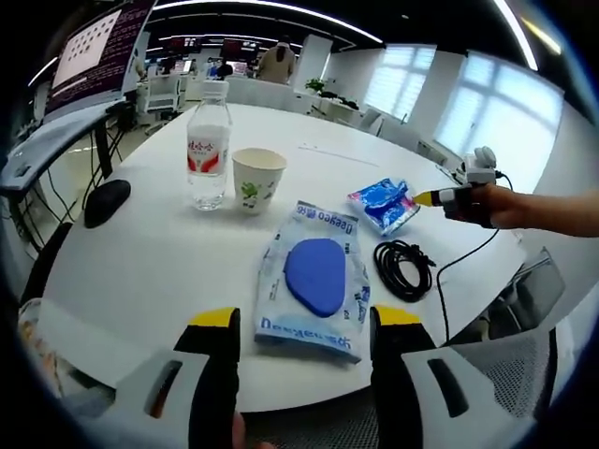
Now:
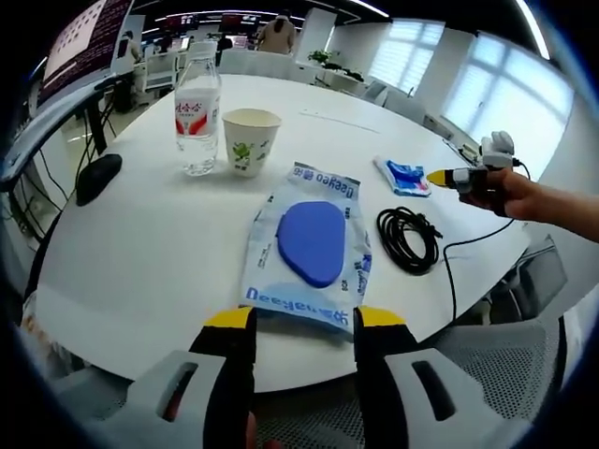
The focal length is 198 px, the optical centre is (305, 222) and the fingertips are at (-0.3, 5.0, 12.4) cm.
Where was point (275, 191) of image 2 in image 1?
[281, 229]
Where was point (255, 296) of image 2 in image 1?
[269, 325]
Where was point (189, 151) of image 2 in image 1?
[198, 185]
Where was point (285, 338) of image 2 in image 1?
[294, 361]
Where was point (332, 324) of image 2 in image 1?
[337, 348]
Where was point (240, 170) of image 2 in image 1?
[247, 208]
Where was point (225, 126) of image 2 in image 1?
[234, 166]
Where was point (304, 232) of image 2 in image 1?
[309, 267]
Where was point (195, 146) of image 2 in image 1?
[205, 182]
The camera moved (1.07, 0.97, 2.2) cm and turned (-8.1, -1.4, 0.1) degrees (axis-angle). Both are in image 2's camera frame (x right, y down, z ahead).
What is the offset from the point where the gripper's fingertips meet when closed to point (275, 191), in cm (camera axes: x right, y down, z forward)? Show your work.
Same point in image 1: (281, 229)
Lens distortion: small
Corrected for the turn = (281, 229) rotated by (8.1, 1.4, -0.1) degrees = (286, 201)
Parallax in x = 286 - 275 = 11 px
Pixels from centre = 286 - 305 = -19 px
Depth = (focal length * move right - pixels from centre * move ahead) / parallax = (198 * 1.07 - (-19) * 2.2) / 11 = (211.86 - (-41.8)) / 11 = 253.66 / 11 = 23.1 cm
Right of the camera = (x - centre x) * depth / focal length = (275 - 305) * 23.1 / 198 = -3.5 cm
Down from the camera = (y - centre y) * depth / focal length = (191 - 222) * 23.1 / 198 = -3.6 cm
Offset = (right, down, depth) - fingertips = (-3.5, -3.6, 23.1) - (-0.3, 5.0, 12.4) = (-3.2, -8.6, 10.7) cm
Between the fingers? no
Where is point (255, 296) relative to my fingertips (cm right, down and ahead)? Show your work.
Same point in image 1: (269, 325)
Lens distortion: significant, but it mostly cancels in the depth
Corrected for the turn = (269, 325) rotated by (8.1, 1.4, -0.1) degrees = (276, 291)
Parallax in x = 276 - 255 = 21 px
Pixels from centre = 276 - 305 = -29 px
Depth = (focal length * move right - pixels from centre * move ahead) / parallax = (198 * 1.07 - (-29) * 2.2) / 21 = (211.86 - (-63.8)) / 21 = 275.66 / 21 = 13.1 cm
Right of the camera: about -3.5 cm
Down from the camera: about 5.2 cm
Offset = (right, down, depth) - fingertips = (-3.5, 5.2, 13.1) - (-0.3, 5.0, 12.4) = (-3.2, 0.2, 0.7) cm
Between the fingers? maybe
